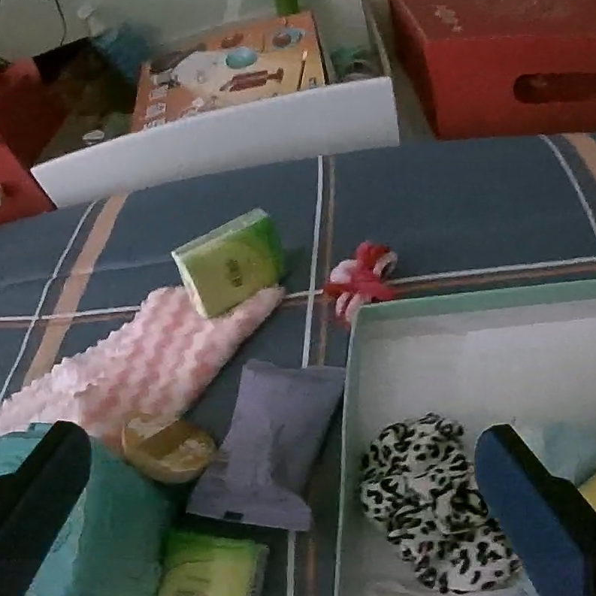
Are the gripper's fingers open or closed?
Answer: The gripper is open, with a wide gap between its two dark fingers.
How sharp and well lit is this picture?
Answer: The picture is rather soft and grainy, with dim indoor lighting.
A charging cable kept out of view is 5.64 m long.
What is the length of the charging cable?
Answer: The charging cable is 5.64 m long.
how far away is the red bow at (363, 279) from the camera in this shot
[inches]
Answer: about 10.2 inches
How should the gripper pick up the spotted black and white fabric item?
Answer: Pinch a bunched fold of the soft fabric and lift it straight up so it clears the sides of the box.
